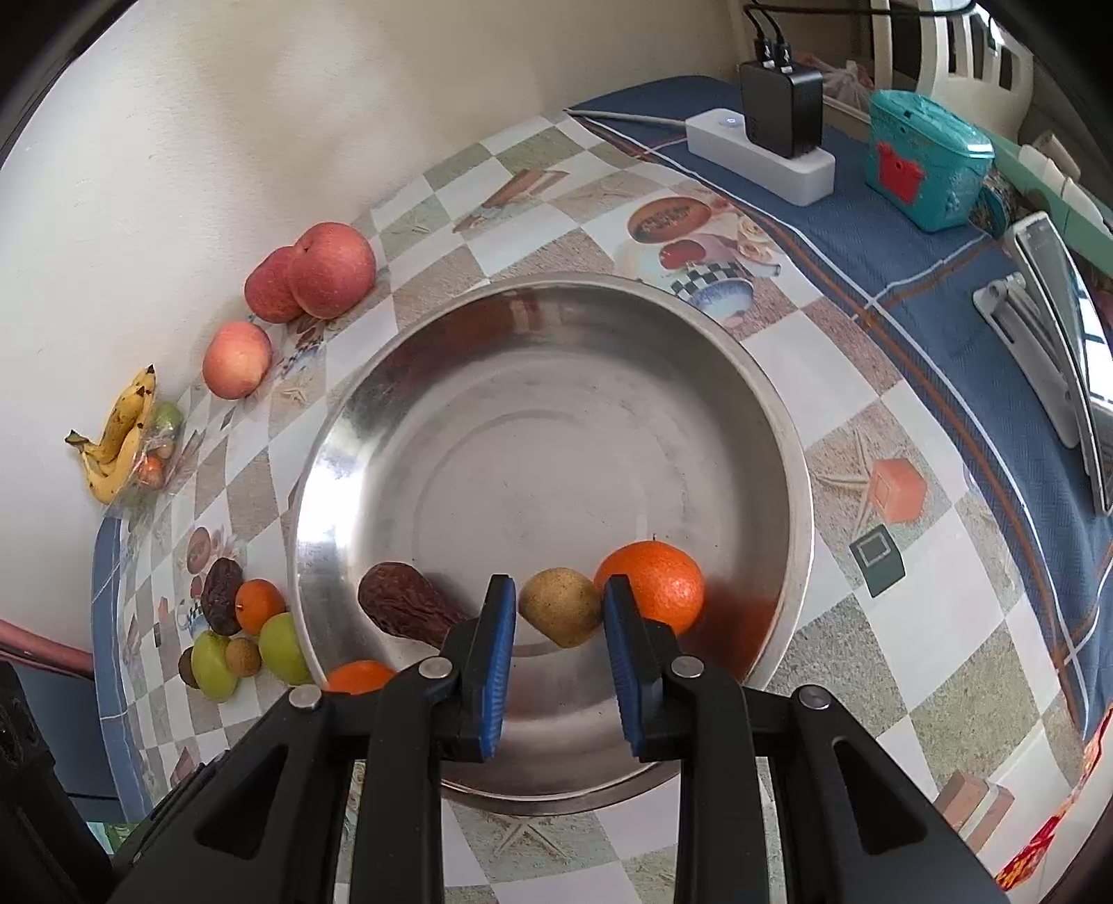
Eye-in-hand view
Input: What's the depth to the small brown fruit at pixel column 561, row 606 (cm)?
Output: About 12.3 centimeters
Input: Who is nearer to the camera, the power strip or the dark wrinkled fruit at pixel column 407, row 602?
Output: The dark wrinkled fruit
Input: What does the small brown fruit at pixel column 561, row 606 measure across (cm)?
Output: About 2.6 centimeters
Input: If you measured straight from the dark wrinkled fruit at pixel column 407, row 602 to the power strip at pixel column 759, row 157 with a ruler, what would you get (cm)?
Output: About 34.1 centimeters
